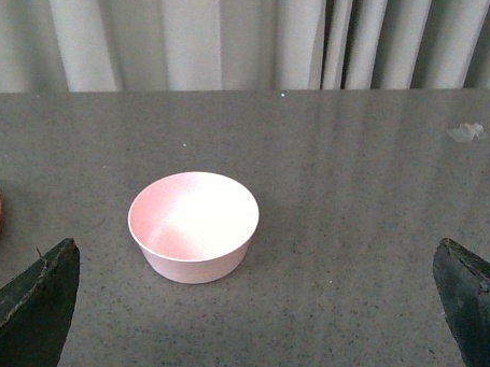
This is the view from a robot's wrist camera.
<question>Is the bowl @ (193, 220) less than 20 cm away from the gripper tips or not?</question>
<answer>No.</answer>
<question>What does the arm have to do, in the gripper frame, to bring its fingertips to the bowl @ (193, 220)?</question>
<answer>Left by 3.9 cm, down by 22.1 cm, forward by 28.7 cm.</answer>
